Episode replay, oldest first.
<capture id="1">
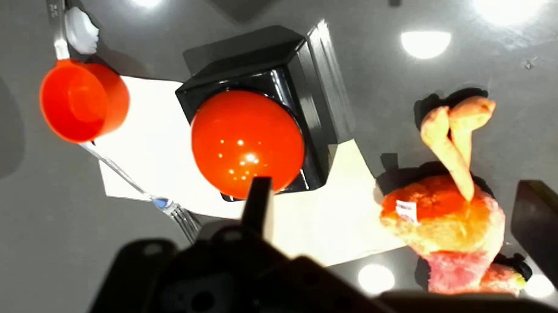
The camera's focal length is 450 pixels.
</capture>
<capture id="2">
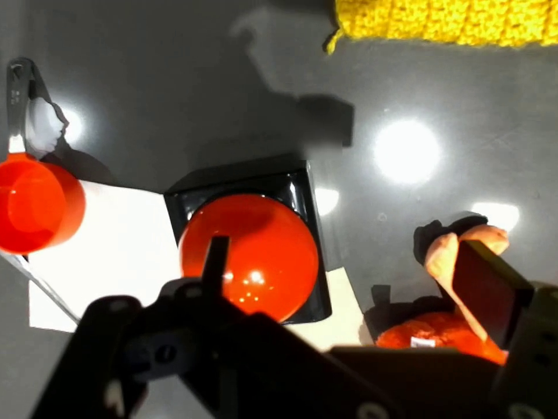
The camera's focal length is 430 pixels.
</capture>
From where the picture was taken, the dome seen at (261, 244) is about 24.6 centimetres away.
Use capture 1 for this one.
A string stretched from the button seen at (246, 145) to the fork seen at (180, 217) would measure 23.5 centimetres.
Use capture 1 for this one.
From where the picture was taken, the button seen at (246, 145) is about 31.5 centimetres away.
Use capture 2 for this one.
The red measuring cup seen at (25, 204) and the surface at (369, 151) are 28.8 centimetres apart.
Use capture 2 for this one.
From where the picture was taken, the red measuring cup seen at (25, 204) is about 35.7 centimetres away.
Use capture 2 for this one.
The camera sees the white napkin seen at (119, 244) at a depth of 36.7 centimetres.
